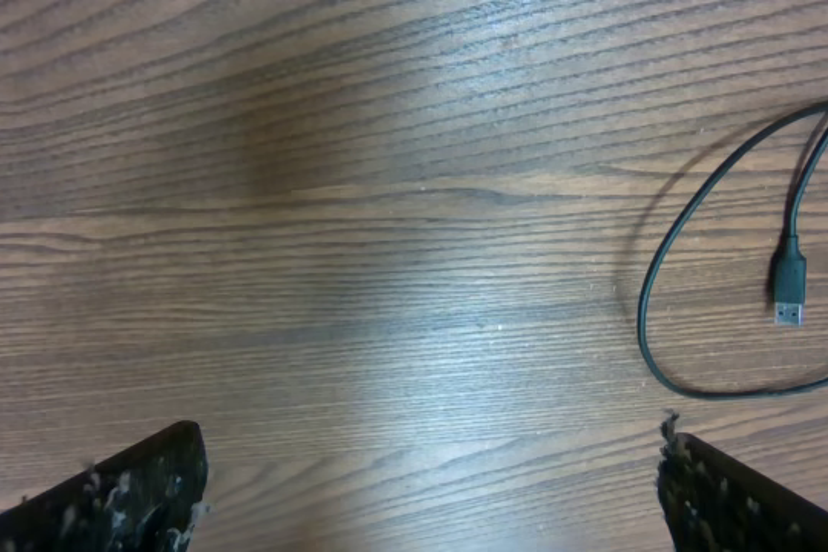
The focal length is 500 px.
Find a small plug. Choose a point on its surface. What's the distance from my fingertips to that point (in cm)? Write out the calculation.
Where the fingertips would meet: at (435, 452), depth ≈ 9.5 cm
Small plug: at (791, 261), depth ≈ 26.0 cm
Forward = object depth - fingertip depth = 26.0 - 9.5 = 16.5 cm
Right of the fingertips ≈ 18.6 cm
Down from the fingertips ≈ -4.2 cm
Total distance = sqrt(forward^2 + right^2 + down^2) = sqrt(16.5^2 + 18.6^2 + (-4.2)^2) = 25.2 cm
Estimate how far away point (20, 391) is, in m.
0.27
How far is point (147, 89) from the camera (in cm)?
21.3
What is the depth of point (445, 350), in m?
0.28
